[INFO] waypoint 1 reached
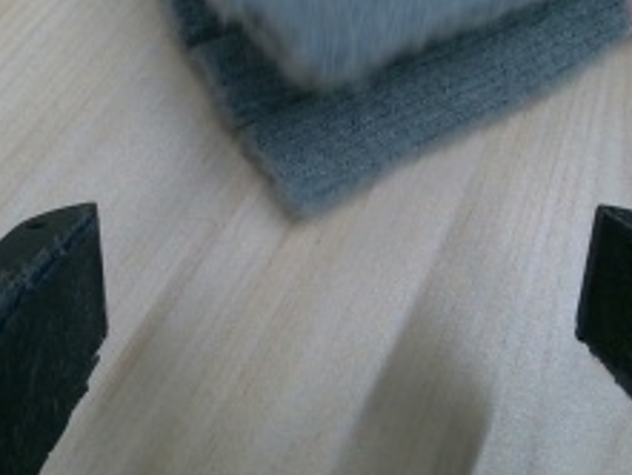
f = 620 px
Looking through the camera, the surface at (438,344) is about 0.123 meters away.
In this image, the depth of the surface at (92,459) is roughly 0.106 meters.
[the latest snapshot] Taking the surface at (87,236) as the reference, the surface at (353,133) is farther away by 0.052 meters.
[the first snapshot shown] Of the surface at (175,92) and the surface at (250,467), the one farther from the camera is the surface at (175,92).
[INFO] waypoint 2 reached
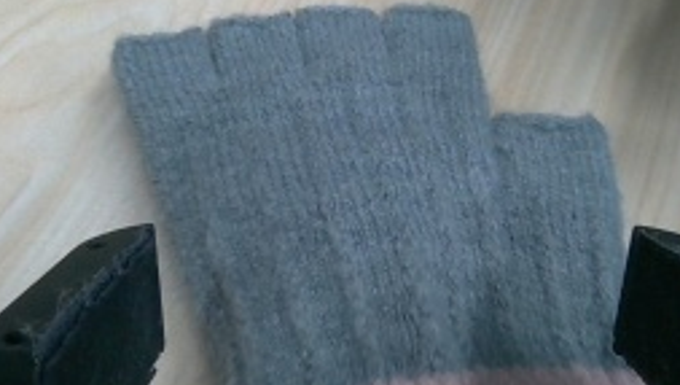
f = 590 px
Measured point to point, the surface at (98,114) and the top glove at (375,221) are 0.081 meters apart.
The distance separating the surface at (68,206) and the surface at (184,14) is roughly 0.065 meters.
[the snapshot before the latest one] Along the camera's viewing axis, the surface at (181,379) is 0.114 meters out.
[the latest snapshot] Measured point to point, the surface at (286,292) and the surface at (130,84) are 0.066 meters apart.
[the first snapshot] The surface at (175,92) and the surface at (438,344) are 0.078 meters apart.
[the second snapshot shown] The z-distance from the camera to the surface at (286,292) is 0.110 meters.
